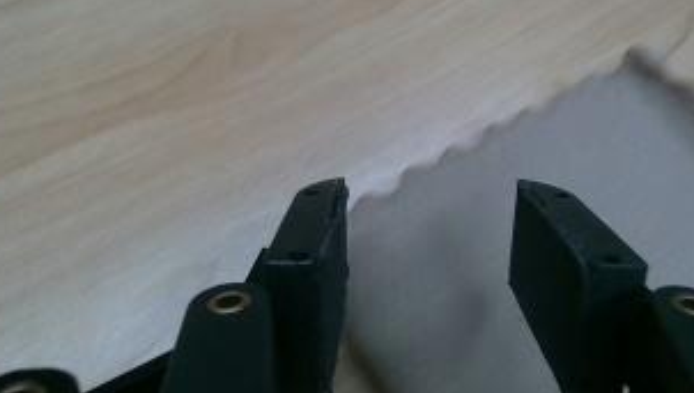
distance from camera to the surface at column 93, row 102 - 14.7cm
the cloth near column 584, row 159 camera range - 14.1cm
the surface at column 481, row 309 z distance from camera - 12.1cm
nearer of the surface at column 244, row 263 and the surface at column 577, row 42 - the surface at column 244, row 263
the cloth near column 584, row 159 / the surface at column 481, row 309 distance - 5.6cm
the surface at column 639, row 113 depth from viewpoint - 14.9cm
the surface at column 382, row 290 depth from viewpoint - 12.3cm
